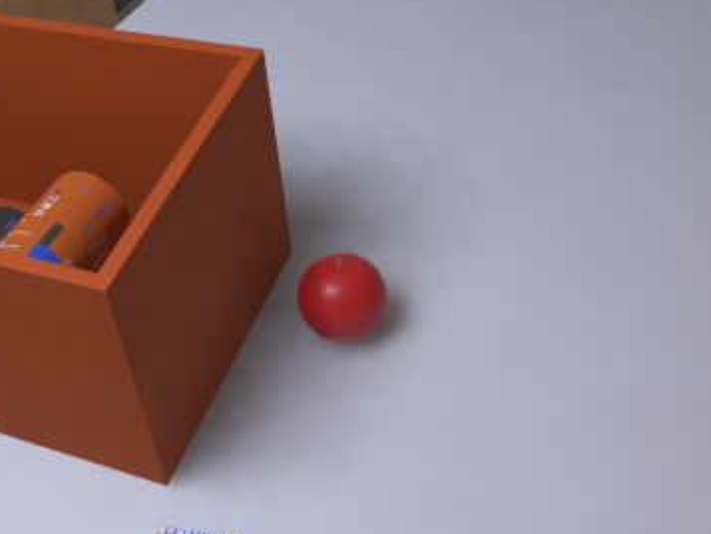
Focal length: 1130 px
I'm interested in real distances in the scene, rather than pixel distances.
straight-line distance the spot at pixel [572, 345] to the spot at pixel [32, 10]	1.647 metres.
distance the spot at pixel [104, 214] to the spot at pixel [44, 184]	0.182 metres.
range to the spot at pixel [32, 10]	2.230 metres.
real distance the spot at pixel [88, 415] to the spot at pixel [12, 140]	0.327 metres.
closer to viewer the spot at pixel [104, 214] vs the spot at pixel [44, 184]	The spot at pixel [104, 214].
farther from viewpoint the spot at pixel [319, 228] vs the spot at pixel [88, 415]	The spot at pixel [319, 228].
